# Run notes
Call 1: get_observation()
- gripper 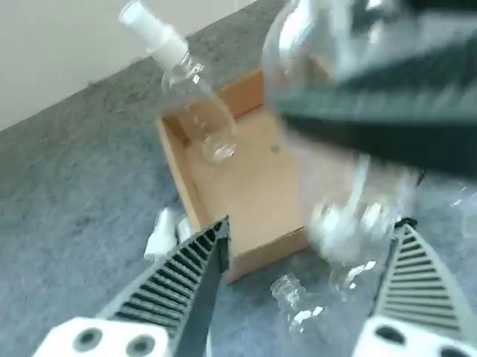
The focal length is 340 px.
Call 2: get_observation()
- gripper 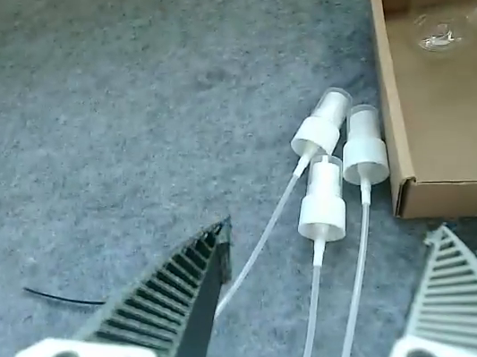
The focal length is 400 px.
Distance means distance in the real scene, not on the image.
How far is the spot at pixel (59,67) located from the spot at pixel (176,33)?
Around 10.2 centimetres.

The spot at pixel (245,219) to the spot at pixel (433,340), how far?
Around 14.8 centimetres.

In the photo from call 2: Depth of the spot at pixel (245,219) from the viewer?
Around 22.4 centimetres.

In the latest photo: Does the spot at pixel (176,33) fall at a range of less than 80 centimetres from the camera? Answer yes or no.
Yes.

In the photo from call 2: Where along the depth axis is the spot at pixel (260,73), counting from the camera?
Around 27.2 centimetres.

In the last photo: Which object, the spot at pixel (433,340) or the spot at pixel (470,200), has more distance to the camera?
The spot at pixel (470,200).

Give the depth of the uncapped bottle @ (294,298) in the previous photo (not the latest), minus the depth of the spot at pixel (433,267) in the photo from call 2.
12.6 centimetres.

